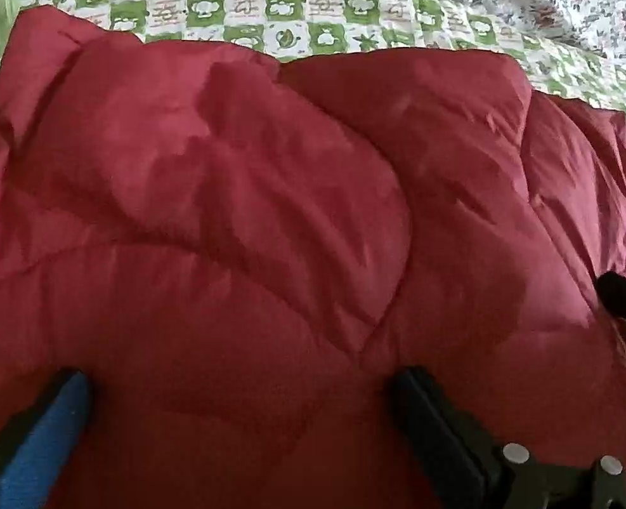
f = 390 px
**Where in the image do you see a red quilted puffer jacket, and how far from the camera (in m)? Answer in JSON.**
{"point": [211, 240], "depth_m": 0.108}

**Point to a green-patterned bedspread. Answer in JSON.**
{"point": [262, 6]}

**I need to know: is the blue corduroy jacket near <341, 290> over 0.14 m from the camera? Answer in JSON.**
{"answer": null}

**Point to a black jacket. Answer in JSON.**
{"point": null}

